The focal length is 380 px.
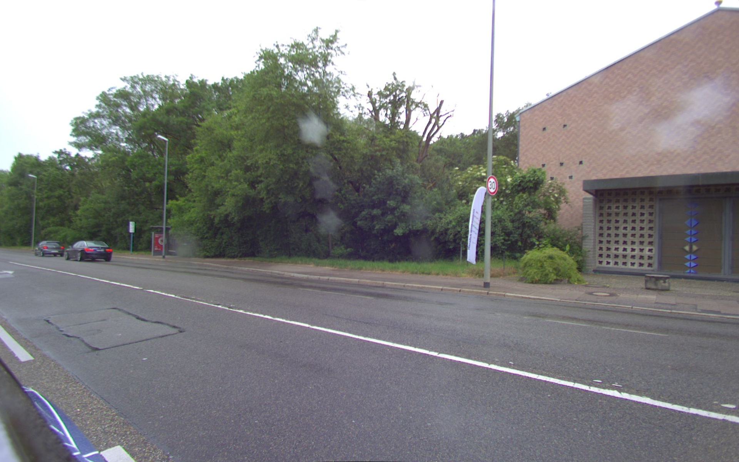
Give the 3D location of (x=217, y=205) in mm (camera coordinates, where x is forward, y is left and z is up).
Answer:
(30608, 11674, 1848)

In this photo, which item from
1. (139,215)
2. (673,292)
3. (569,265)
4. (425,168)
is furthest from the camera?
(139,215)

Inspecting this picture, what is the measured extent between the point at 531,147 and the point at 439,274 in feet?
38.8

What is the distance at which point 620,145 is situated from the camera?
20014mm

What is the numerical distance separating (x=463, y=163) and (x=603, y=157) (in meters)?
38.8

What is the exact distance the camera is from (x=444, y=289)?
40.0 feet

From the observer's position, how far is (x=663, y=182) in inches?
593

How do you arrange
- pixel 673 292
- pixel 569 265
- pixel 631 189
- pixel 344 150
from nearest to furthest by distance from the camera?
pixel 673 292 → pixel 569 265 → pixel 631 189 → pixel 344 150

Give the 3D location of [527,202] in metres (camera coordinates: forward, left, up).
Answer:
(17.24, -7.36, 1.18)

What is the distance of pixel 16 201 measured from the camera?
207 ft

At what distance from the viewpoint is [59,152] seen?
5773 cm

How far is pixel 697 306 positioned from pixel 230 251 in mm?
28839

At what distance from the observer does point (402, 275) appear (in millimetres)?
16062

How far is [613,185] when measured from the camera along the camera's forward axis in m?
16.1

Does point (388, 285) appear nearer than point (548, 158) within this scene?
Yes

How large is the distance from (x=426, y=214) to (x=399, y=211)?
4.88ft

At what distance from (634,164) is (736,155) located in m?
3.72

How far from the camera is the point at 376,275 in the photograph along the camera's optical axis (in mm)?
16330

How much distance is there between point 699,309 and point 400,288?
25.1 feet

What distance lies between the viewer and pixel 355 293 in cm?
1114

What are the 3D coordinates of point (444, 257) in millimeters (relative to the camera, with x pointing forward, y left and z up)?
(20536, -4300, -1464)

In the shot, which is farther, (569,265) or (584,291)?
(569,265)

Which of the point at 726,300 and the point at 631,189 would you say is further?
the point at 631,189
